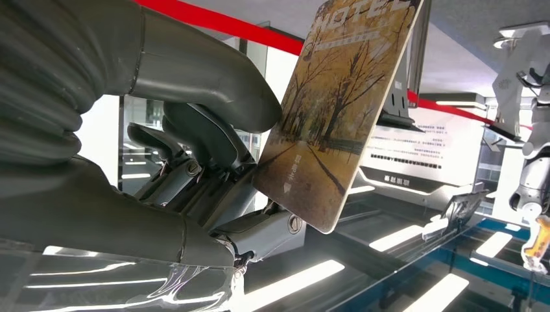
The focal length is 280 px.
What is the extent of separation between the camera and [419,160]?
23.047 ft

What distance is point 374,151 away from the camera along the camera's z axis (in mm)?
7742

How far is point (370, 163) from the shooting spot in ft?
25.671

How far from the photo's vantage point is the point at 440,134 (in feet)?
21.995

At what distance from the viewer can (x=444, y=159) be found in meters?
6.668

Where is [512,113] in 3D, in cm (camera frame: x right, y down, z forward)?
(213.0, -41.2, 247.5)

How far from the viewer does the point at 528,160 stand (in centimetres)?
131.5

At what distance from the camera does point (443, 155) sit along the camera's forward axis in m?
6.678

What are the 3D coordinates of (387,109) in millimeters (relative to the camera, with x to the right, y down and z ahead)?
(415, -183, 1020)

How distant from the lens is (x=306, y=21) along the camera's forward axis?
106.81 inches

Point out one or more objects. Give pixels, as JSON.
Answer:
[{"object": "room key card", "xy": [336, 110]}]
